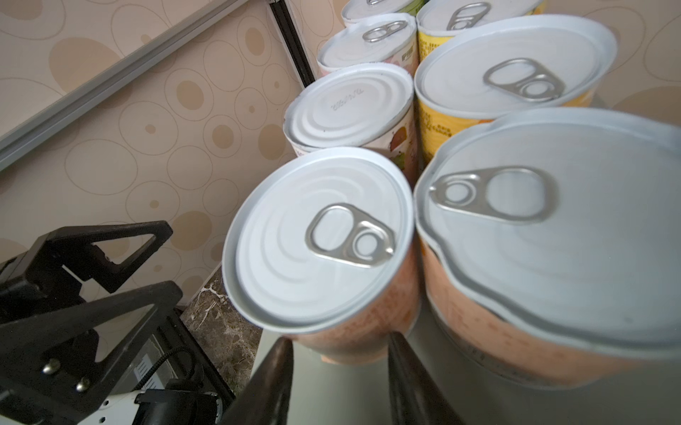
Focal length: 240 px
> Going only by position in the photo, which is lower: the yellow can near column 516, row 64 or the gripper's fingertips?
the gripper's fingertips
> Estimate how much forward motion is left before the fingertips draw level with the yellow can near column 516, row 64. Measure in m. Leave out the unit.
0.060
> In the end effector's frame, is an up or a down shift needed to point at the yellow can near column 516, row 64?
up
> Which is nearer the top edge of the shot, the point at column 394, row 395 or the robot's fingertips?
the robot's fingertips
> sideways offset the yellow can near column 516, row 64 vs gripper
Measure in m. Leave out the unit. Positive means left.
-0.080
